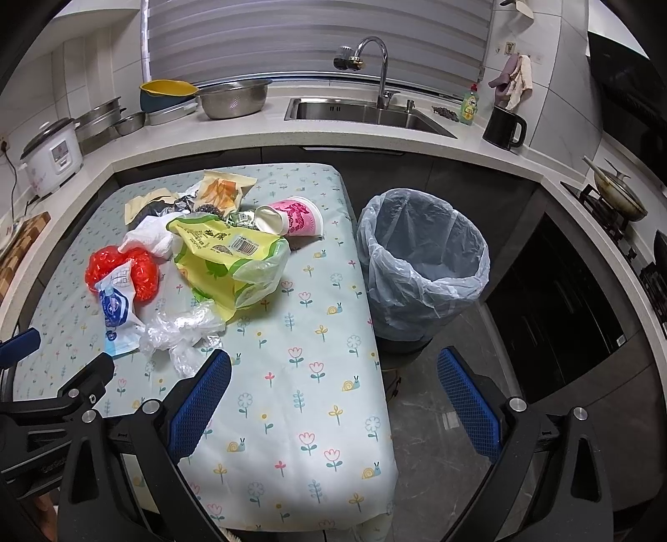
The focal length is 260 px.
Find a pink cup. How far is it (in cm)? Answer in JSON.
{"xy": [292, 217], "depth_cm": 33.8}
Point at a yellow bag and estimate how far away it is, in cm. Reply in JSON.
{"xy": [234, 268], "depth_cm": 23.9}
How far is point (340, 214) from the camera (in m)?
0.451
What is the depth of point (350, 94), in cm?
94.5
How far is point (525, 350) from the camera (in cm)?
87.4
